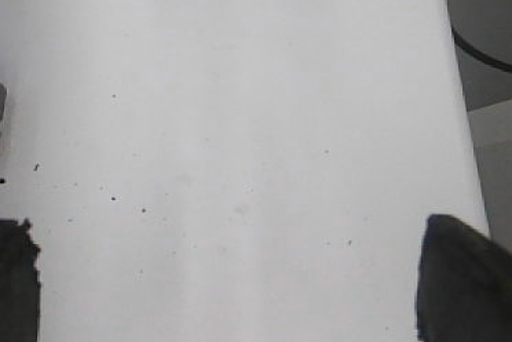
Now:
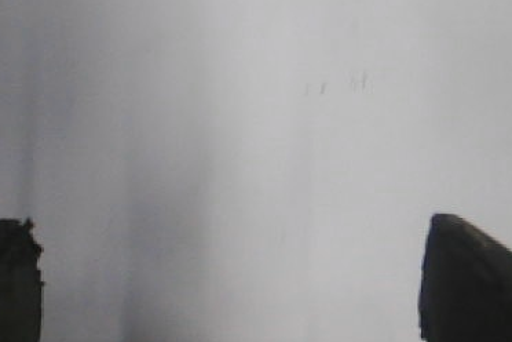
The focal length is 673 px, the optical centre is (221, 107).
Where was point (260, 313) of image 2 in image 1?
out of view
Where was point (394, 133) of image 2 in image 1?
out of view
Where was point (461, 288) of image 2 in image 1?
on the gripper
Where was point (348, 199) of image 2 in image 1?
out of view
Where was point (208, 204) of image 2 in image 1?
out of view
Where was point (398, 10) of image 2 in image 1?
[249, 324]
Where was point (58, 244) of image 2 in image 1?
out of view
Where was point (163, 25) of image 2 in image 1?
out of view
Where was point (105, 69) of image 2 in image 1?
out of view
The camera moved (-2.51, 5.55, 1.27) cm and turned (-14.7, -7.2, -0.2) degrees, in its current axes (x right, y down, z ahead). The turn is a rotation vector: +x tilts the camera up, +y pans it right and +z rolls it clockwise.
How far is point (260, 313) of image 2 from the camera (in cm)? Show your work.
Same point in image 1: out of view, so can't triangulate
Depth ≈ 26.9 cm
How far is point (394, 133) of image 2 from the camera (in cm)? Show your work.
Same point in image 1: out of view, so can't triangulate
Depth ≈ 27.2 cm
